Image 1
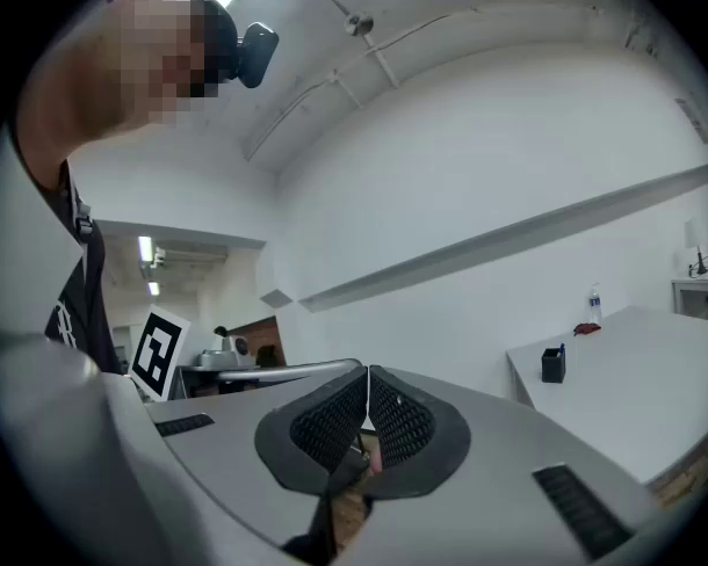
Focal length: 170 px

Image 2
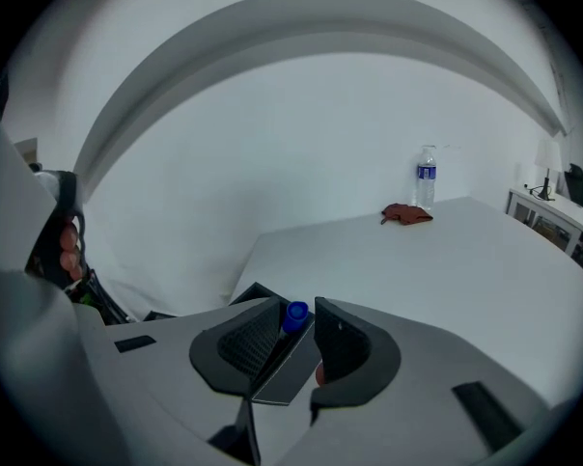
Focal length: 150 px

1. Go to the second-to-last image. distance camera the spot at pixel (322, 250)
Around 1.217 m.
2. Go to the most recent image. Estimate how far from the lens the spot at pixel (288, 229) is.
Around 0.505 m.
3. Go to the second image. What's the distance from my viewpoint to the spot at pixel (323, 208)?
Around 0.471 m.
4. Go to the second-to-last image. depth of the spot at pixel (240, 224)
Around 1.186 m.
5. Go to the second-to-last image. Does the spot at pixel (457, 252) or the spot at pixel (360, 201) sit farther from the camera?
The spot at pixel (360, 201).
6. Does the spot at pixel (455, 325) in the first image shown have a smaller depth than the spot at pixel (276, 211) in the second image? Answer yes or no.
No.
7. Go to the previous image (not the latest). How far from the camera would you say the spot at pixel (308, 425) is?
Around 0.061 m.
